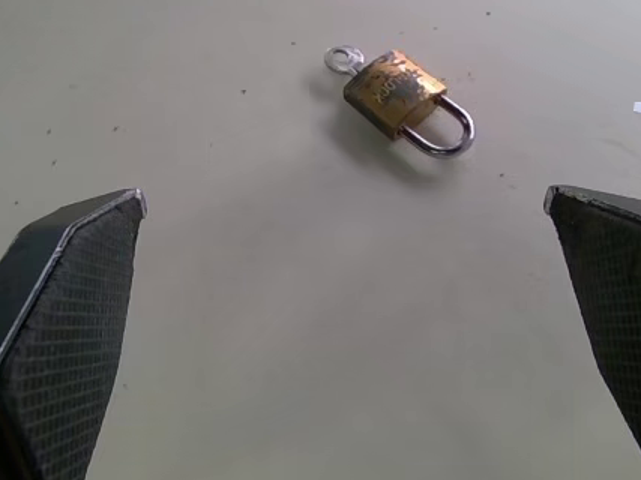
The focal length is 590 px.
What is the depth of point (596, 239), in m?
0.09
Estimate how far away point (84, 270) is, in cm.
7.6
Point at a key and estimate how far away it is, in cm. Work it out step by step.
Location: (343, 56)
Opposite edges: (325, 61), (364, 61)
Size in the image = 364 - 325 = 39 px
Actual size ≈ 1.4 cm
Depth = focal length × actual size / size in the image = 590 × 1.4 / 39 = 21.2 cm
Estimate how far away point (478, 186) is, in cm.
17.7
